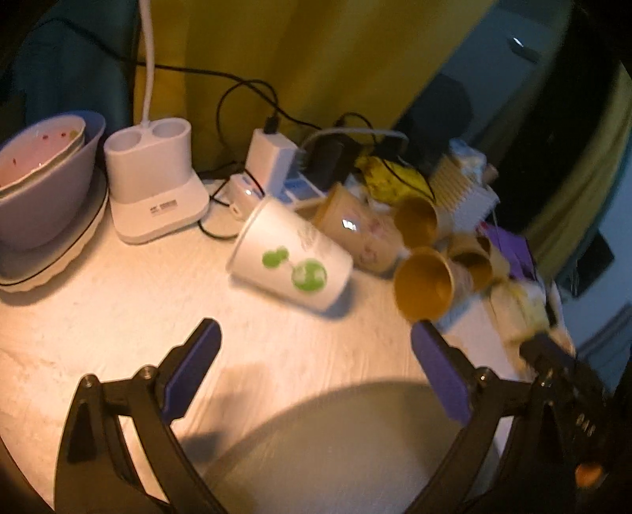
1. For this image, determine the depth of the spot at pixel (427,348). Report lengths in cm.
9.2 centimeters.
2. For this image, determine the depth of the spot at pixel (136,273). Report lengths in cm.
16.1 centimeters.
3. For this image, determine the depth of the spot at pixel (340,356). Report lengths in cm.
18.5 centimeters.
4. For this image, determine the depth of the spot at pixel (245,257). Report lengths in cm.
16.1 centimeters.
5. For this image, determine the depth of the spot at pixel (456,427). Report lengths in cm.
15.9 centimeters.
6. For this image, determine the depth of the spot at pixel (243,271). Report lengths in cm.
16.8 centimeters.
